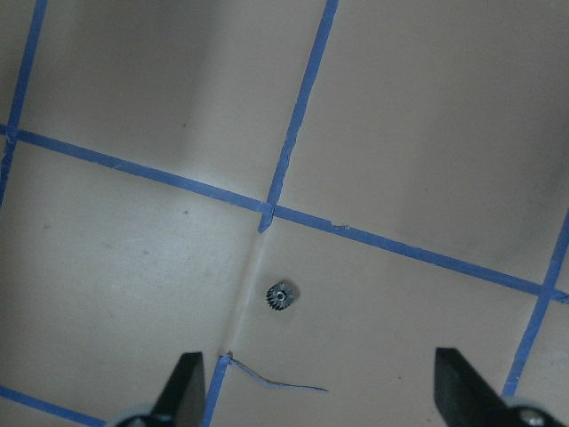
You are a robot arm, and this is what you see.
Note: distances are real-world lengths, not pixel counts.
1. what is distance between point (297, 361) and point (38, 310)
approx. 24.4 cm
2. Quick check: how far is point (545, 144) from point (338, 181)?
approx. 17.4 cm
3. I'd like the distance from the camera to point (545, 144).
approx. 34.3 cm
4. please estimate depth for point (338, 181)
approx. 35.6 cm
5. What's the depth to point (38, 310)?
approx. 38.3 cm
